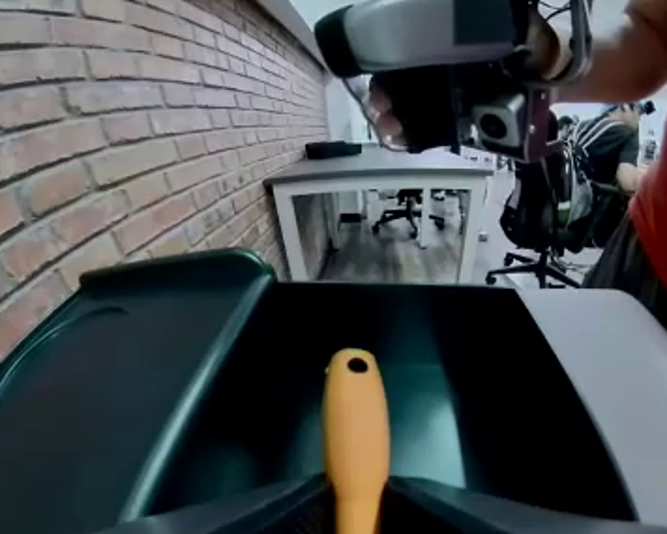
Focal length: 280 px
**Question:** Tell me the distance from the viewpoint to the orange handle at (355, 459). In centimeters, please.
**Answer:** 8.5 centimeters

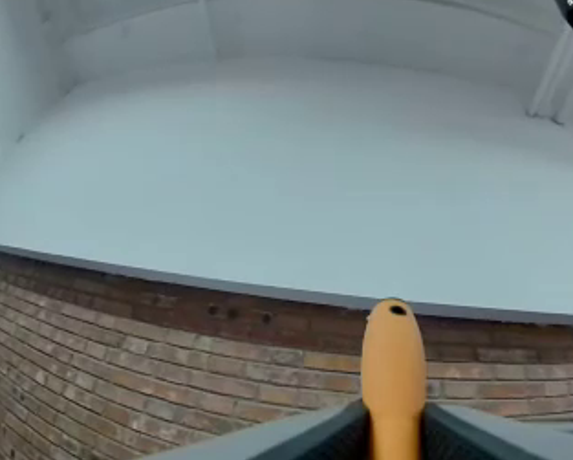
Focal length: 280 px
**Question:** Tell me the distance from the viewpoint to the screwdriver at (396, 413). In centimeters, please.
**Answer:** 8.4 centimeters

